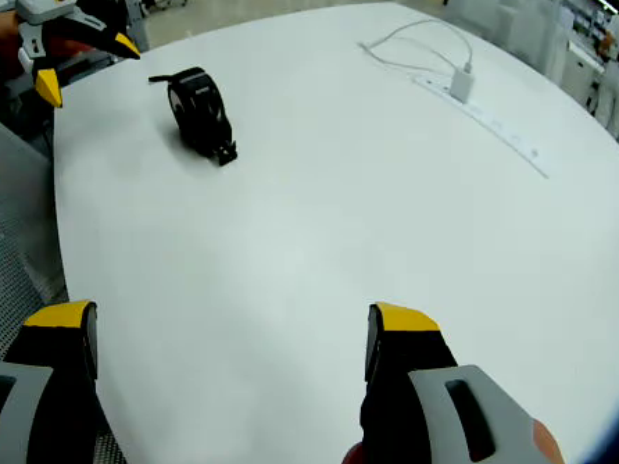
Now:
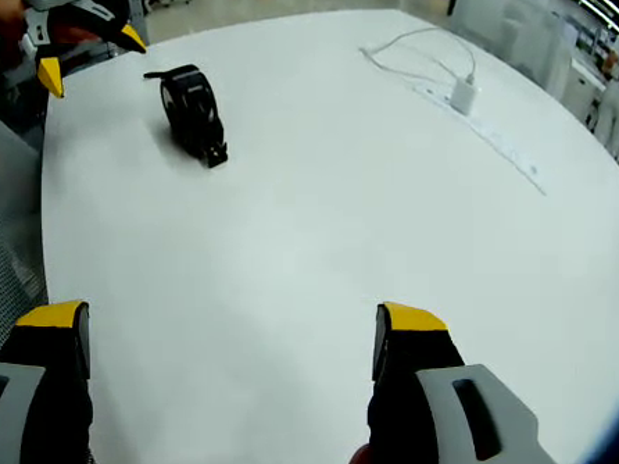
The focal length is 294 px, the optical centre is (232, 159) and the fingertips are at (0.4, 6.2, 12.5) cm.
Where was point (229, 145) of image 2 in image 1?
[237, 144]
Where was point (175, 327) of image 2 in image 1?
[185, 322]
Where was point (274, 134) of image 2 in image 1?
[279, 131]
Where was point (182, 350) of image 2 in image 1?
[191, 345]
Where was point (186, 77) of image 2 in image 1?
[193, 79]
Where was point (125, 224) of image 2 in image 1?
[138, 224]
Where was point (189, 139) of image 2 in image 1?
[198, 140]
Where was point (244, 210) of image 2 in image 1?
[254, 206]
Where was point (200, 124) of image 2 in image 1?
[208, 124]
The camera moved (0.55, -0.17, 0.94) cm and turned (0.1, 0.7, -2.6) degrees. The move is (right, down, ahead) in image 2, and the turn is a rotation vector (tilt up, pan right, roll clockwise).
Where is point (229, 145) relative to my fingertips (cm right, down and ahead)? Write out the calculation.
In image 1: (237, 144)
Lens distortion: small
Without the rotation = (237, 144) rotated by (-0.1, -0.7, 2.6) degrees = (234, 145)
Parallax in x = 234 - 229 = 5 px, too small to triangulate
Estimated depth: about 33.5 cm
Right of the camera = (x - centre x) * depth / focal length = (229 - 232) * 33.5 / 294 = -0.3 cm
Down from the camera = (y - centre y) * depth / focal length = (145 - 159) * 33.5 / 294 = -1.6 cm
From the fingertips = (right, down, depth) - fingertips = (-0.3, -1.6, 33.5) - (0.4, 6.2, 12.5) = (-0.7, -7.8, 21.0) cm
Between the fingers? no
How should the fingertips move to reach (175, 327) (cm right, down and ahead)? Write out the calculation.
In image 1: (185, 322)
Lens distortion: too large to triangulate
Estimated depth: about 18.9 cm
Right of the camera: about -4.2 cm
Down from the camera: about 12.3 cm
From the fingertips = (right, down, depth) - fingertips = (-4.2, 12.3, 18.9) - (0.4, 6.2, 12.5) = (-4.6, 6.1, 6.4) cm
Between the fingers? no
